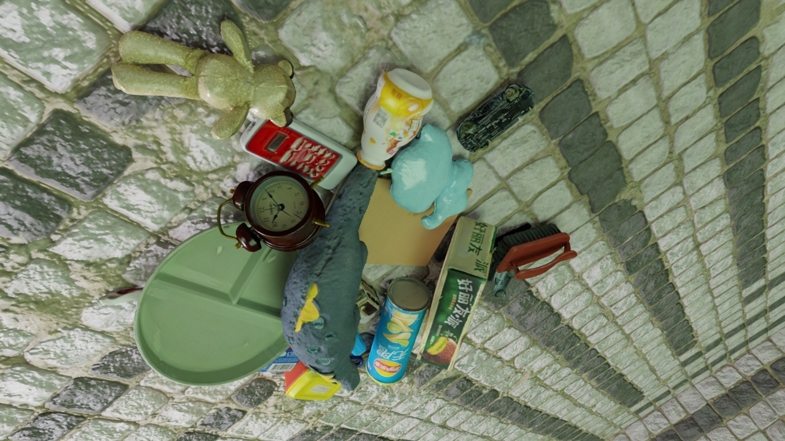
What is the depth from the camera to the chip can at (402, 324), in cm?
93.2
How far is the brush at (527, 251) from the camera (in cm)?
91.4
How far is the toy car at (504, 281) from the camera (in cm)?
96.5
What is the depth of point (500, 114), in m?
0.67
